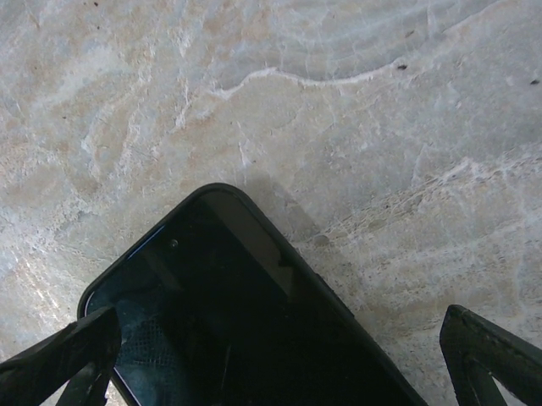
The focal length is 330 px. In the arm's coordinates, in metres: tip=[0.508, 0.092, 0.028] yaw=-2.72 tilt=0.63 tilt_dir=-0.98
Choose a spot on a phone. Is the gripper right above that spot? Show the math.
Phone: at (229, 320)
Where the gripper would land: (284, 318)
Offset right in the image ≈ -0.018 m
Offset up in the image ≈ -0.002 m
Image right, in the arm's axes = (cos(yaw), sin(yaw)) = (cos(-2.72), sin(-2.72)) = (-0.912, -0.409)
Image up, in the arm's axes = (-sin(yaw), cos(yaw)) = (0.409, -0.912)
Move = offset right · image right + offset up · image up = -0.018 · (-0.912, -0.409) + (-0.002) · (0.409, -0.912) = (0.016, 0.009) m
New position = tip + move = (0.508, 0.092) + (0.016, 0.009) = (0.524, 0.101) m
Distance to move = √(0.016² + 0.009²) = 0.018 m
Lined up (within 0.02 m)? 0.018 < 0.02, so yes
